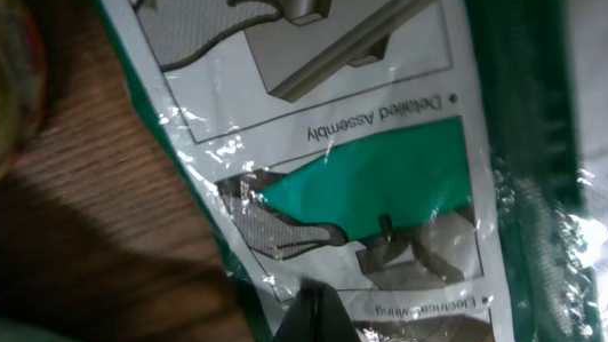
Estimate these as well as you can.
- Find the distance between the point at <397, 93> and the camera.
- 2.7 inches
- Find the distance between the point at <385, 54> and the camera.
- 2.6 inches
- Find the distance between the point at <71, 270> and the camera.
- 3.6 inches
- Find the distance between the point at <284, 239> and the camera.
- 3.4 inches
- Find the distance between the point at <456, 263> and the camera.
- 3.2 inches
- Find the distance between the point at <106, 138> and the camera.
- 3.4 inches
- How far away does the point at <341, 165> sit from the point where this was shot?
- 3.0 inches
